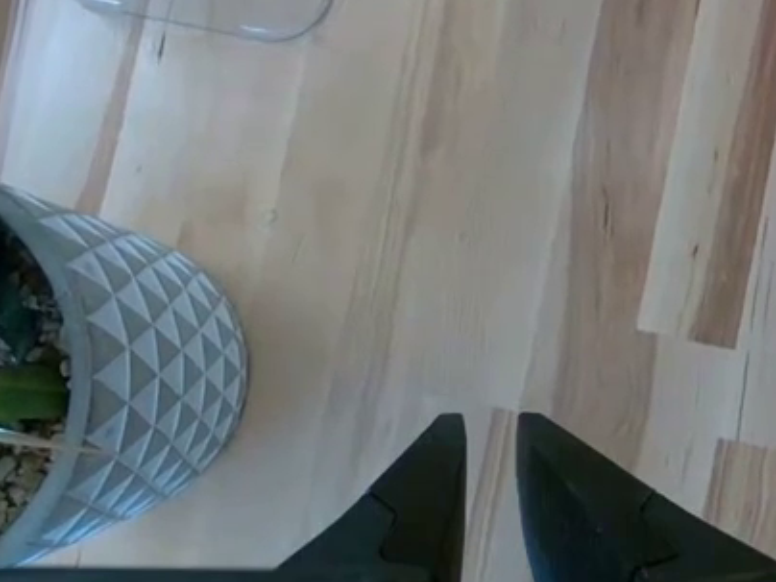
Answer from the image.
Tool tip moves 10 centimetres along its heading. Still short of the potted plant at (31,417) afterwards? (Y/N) N.
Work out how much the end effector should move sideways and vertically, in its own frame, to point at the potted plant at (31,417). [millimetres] Left by 128 millimetres / down by 28 millimetres.
